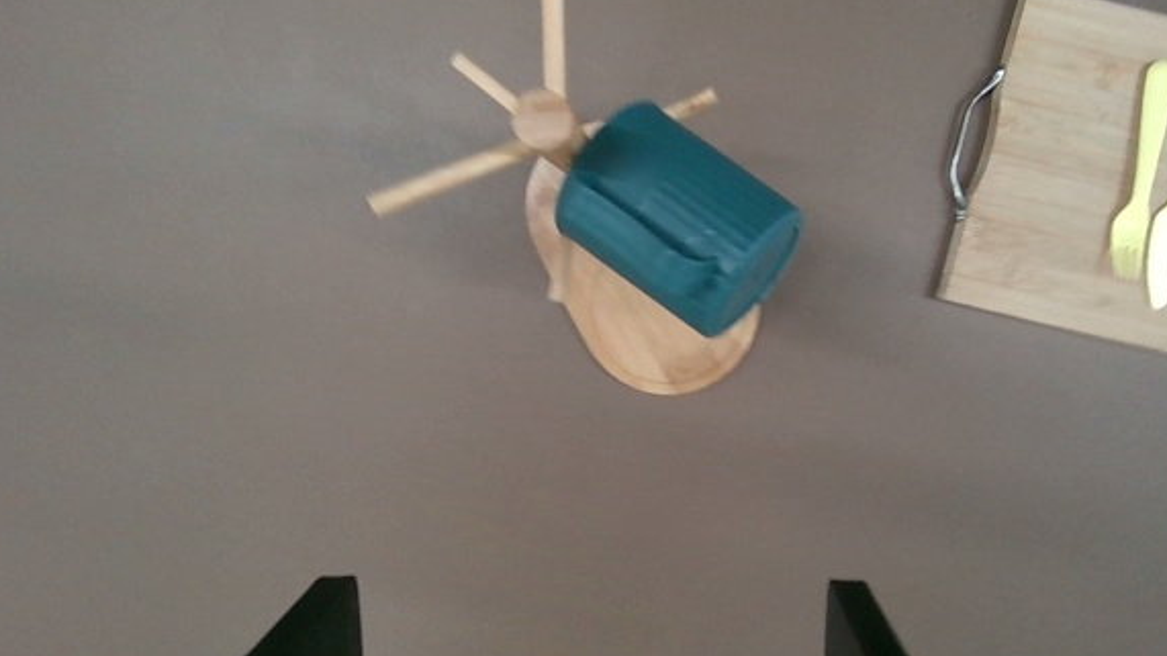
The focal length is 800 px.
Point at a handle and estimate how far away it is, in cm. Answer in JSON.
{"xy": [1159, 82], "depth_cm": 57.2}
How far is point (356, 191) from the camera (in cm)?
60.7
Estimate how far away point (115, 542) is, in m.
0.640
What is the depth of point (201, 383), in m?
0.625
